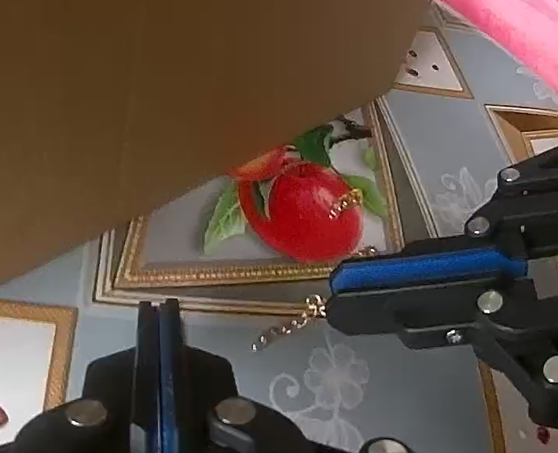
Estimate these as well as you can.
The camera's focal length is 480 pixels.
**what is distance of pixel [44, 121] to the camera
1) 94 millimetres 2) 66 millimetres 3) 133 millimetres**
1) 94 millimetres

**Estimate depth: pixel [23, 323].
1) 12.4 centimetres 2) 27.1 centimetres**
1) 12.4 centimetres

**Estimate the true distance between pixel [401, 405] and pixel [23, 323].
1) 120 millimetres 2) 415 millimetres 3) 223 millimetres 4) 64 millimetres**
1) 120 millimetres

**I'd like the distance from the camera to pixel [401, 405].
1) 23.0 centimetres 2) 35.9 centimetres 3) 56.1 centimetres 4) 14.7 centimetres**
4) 14.7 centimetres

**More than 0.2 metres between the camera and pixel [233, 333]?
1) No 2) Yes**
1) No

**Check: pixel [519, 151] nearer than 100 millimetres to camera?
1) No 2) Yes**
1) No

